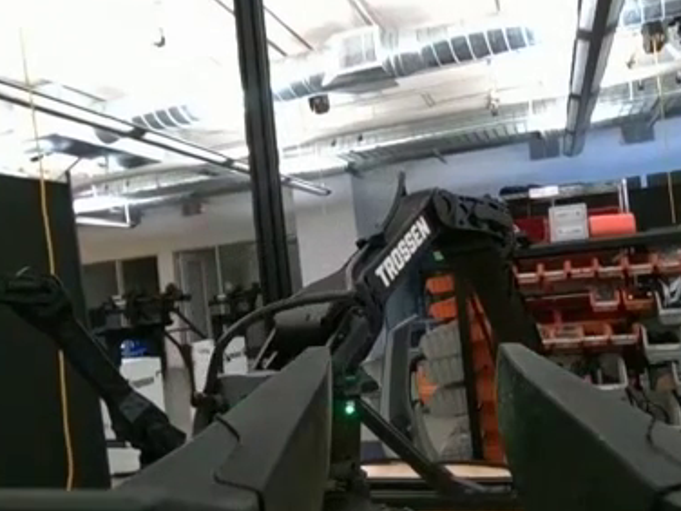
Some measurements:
From this vantage point, how far off is point (225,113)?
Answer:
That's 4.40 m.
How far does point (587,258) lie from the point of view of this shot?
Answer:
Its depth is about 2.21 m.
Distance from point (658,198) to point (544,319)?
Answer:
Around 1.98 m, point to point.
Estimate depth: point (544,319).
Answer:
It's about 2.29 m away.
Looking at this photo, what's the depth of point (658,198)?
Answer:
3.71 m or so.
How far into the scene is point (399,232), counting from the camera?
Answer:
0.55 m or so.
